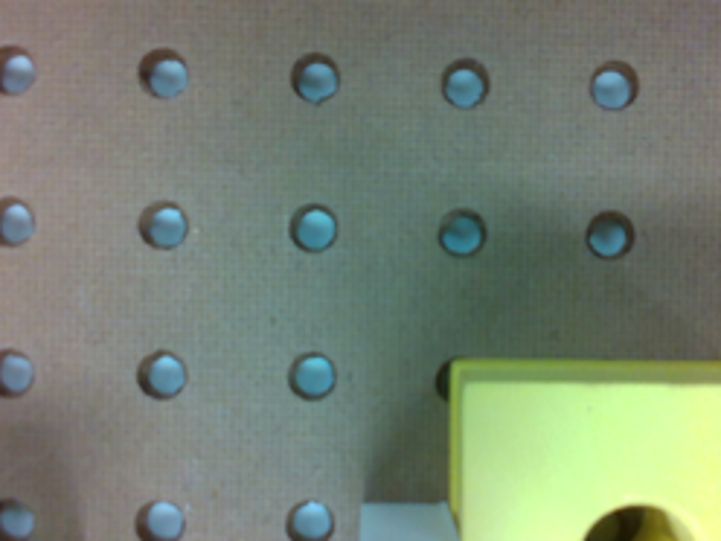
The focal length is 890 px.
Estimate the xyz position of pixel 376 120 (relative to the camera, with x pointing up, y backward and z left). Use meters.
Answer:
(0.025, -0.150, -0.003)

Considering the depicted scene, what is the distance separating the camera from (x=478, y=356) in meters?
0.149

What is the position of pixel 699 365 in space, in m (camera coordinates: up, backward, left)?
(-0.015, -0.141, -0.054)

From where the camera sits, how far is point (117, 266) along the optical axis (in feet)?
0.496

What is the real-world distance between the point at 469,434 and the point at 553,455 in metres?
0.011

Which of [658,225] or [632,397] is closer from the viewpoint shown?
[632,397]

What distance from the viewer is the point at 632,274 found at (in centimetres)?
14.9

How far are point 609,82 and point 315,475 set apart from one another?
8.3cm

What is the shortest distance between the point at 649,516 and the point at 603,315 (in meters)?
0.033

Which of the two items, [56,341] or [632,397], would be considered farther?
[56,341]

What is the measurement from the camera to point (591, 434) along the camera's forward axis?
116 mm

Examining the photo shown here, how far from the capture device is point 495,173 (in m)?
0.150

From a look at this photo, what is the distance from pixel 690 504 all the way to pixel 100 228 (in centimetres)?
10.1

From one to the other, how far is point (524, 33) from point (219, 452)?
0.285 feet

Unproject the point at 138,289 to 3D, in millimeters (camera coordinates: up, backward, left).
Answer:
(-3, -151, 37)

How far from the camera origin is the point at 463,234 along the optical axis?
152 millimetres

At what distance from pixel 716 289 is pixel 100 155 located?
0.105 m

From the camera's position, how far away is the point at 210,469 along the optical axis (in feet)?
0.494

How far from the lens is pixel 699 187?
0.149 metres

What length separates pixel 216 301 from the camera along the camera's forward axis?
0.151 metres
